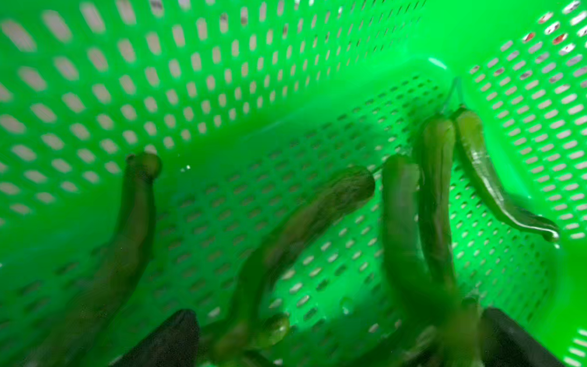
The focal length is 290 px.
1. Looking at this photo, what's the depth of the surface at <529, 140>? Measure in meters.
0.181 m.
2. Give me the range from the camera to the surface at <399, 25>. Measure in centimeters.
16.0 cm.
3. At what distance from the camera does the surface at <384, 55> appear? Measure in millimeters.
175 mm.
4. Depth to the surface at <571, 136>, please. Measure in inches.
6.4 in.
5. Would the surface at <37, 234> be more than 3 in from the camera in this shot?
Yes.
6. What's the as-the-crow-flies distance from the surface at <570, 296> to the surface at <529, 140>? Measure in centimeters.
10.1 cm.
